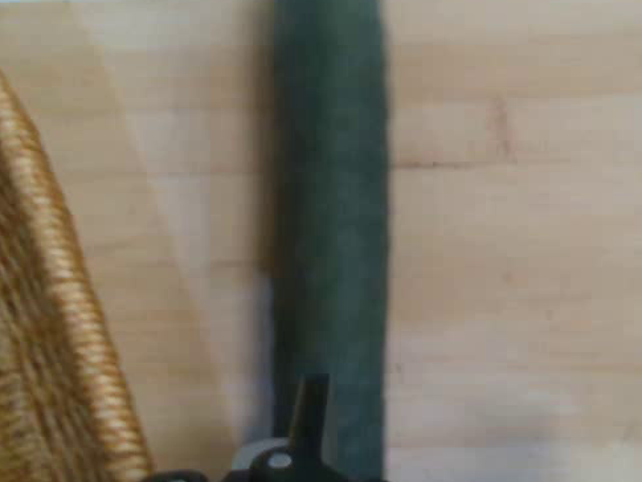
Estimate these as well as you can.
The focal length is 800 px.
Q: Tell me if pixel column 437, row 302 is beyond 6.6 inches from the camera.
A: yep
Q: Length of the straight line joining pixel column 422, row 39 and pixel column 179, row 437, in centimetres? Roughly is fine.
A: around 16 centimetres
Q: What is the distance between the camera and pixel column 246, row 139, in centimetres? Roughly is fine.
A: around 28 centimetres
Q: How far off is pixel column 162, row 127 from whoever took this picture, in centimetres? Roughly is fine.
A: around 29 centimetres
